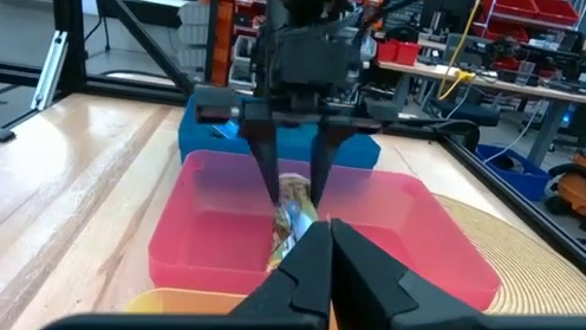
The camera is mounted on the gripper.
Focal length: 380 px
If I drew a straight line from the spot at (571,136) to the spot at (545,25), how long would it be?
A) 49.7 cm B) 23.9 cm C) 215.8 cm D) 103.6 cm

D

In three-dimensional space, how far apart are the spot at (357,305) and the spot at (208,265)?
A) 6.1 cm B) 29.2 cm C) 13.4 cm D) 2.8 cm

B

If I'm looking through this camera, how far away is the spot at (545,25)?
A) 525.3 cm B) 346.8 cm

B

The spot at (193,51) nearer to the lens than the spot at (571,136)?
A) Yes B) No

A

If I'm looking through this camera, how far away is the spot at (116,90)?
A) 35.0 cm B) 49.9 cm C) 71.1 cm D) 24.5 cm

C

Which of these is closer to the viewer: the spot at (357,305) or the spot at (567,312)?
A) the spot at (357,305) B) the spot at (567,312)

A

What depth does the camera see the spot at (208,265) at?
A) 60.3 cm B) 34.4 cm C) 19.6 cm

B

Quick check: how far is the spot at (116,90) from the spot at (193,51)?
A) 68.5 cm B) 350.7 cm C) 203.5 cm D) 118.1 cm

C

